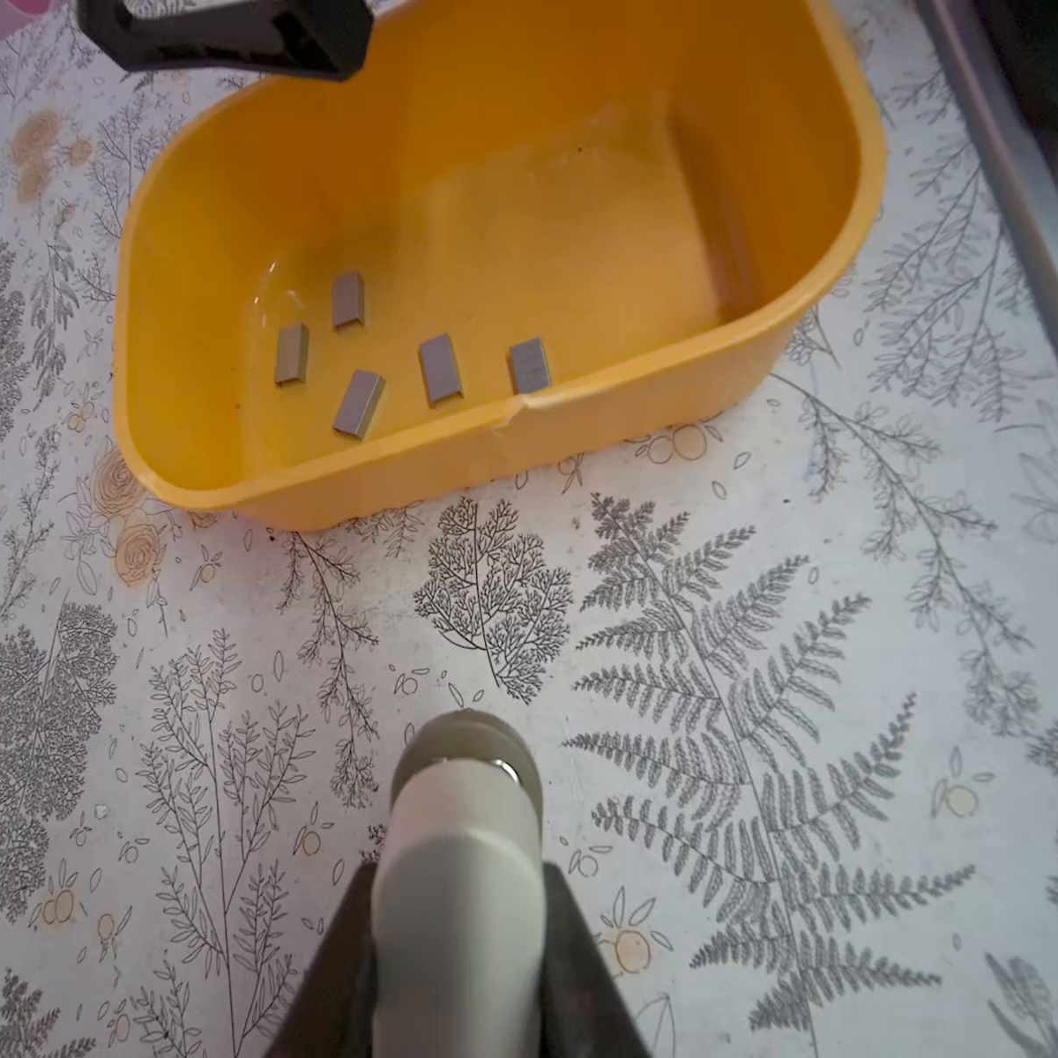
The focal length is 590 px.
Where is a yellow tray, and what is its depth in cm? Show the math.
Position in the image: (465, 460)
Edges: (115, 338), (879, 117)
Span in the image = √((879 − 115)² + (338 − 117)²) = 795 px
True span ≈ 24.6 cm
Distance = focal length × true span / span in the image = 590 × 24.6 / 795 = 18.3 cm
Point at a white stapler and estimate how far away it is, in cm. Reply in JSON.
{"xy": [465, 826], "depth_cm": 7.2}
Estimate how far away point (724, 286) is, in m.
0.219
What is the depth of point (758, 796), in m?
0.178
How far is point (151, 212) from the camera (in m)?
0.239
